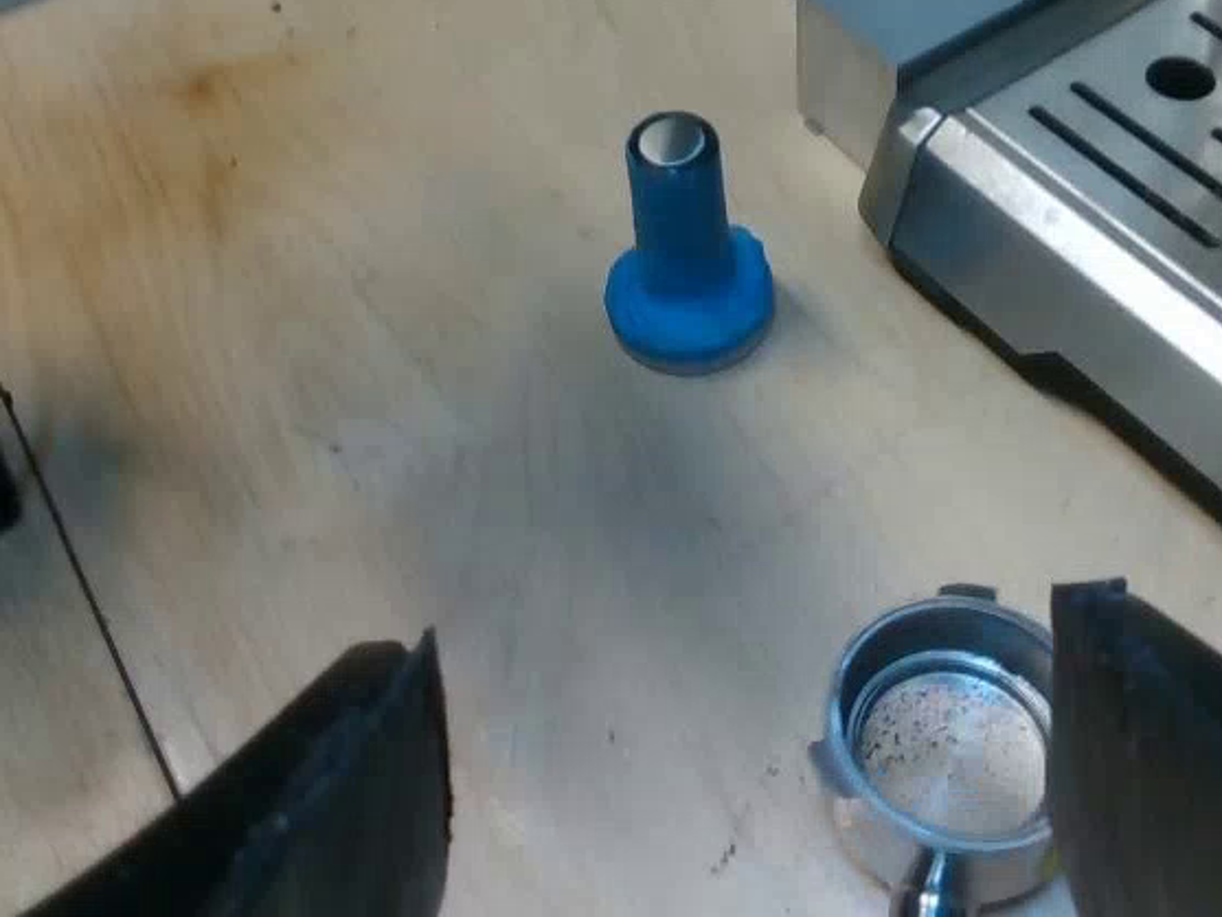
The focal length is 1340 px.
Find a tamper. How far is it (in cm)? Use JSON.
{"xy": [689, 259], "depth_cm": 37.7}
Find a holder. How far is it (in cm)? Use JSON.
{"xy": [946, 744], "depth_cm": 31.7}
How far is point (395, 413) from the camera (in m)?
0.395
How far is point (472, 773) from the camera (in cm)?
32.6
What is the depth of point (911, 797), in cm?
31.1
